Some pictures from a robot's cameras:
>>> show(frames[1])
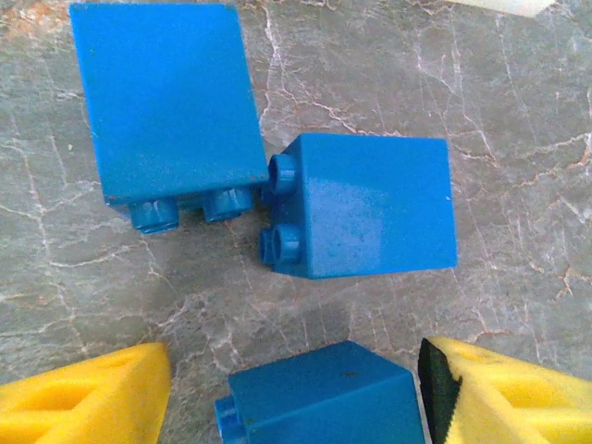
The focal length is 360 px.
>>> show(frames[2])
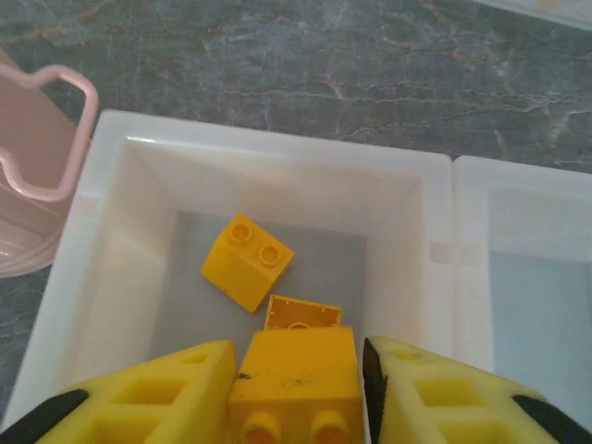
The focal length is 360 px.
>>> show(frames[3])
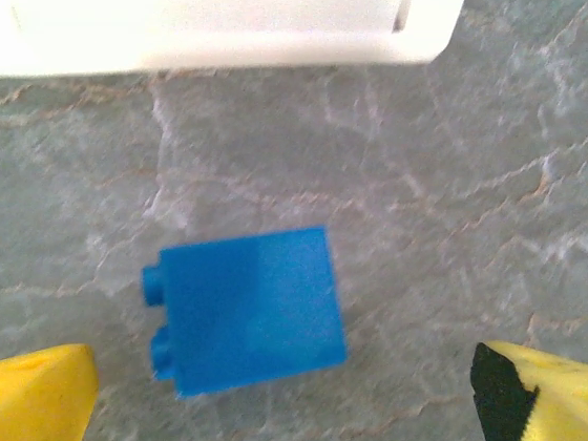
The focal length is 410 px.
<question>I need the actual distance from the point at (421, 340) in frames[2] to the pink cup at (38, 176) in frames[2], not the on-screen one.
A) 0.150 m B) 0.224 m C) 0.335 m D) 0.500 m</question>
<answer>A</answer>
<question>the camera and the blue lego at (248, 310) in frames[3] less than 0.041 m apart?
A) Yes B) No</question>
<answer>B</answer>
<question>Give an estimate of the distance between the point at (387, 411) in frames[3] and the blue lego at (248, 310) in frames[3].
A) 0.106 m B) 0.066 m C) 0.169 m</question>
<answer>B</answer>
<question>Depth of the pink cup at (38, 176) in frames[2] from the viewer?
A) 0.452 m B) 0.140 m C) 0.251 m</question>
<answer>B</answer>
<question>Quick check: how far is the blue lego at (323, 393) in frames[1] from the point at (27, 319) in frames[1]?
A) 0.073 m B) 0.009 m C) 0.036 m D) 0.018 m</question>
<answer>A</answer>
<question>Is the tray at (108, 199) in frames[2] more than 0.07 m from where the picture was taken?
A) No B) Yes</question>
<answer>B</answer>
